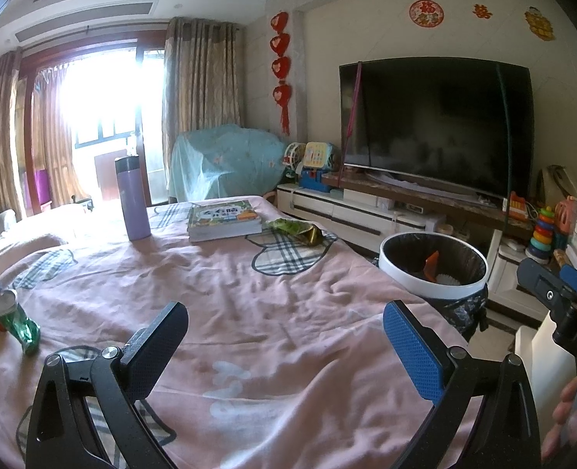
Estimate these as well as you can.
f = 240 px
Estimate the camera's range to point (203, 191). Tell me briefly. Roughly 68.0 in.
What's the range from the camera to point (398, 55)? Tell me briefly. 43.7 in.
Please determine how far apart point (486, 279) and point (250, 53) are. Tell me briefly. Approximately 116.8 in.
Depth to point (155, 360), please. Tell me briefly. 2.7 in or so.
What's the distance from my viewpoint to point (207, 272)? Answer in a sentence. It's about 14.2 in away.
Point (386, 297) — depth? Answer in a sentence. That's 11.4 in.
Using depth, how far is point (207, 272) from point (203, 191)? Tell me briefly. approx 59.6 in
